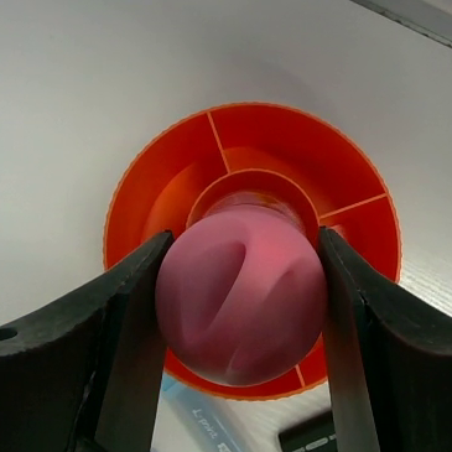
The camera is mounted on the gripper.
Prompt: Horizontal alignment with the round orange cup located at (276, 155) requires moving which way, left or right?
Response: Right.

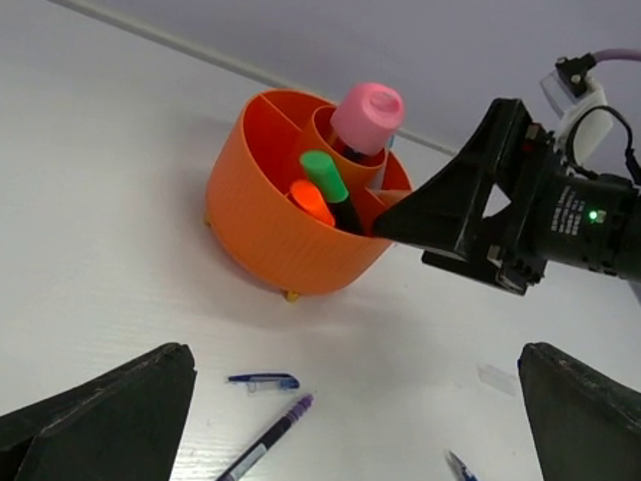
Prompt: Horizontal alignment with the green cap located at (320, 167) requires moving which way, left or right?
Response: Left.

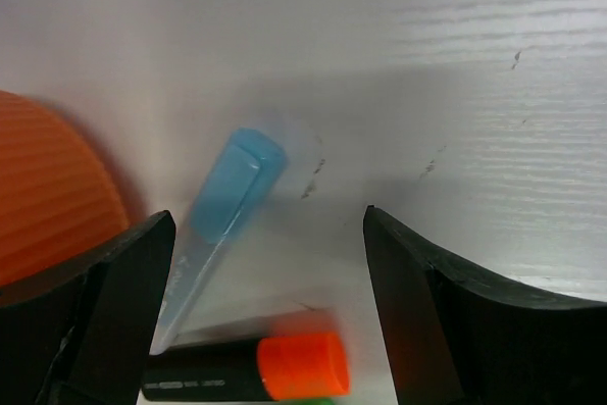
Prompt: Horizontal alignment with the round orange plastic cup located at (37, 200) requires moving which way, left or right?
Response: Left.

